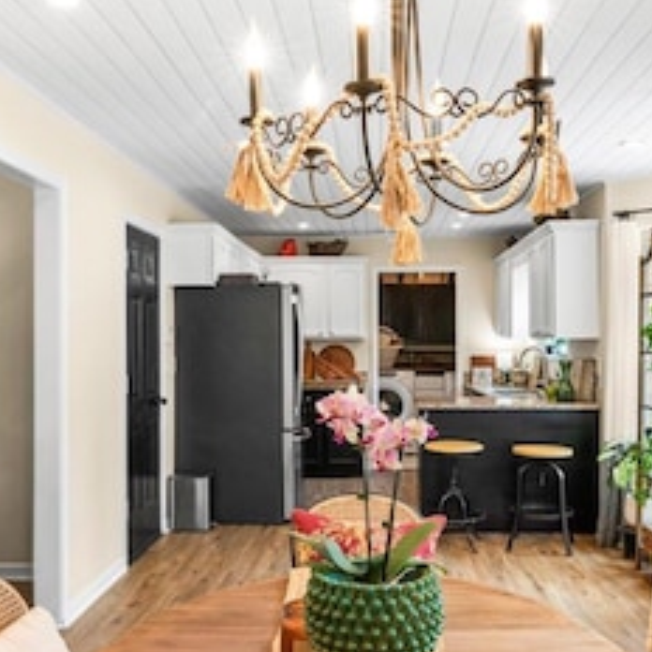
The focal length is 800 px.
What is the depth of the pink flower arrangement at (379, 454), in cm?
129.7
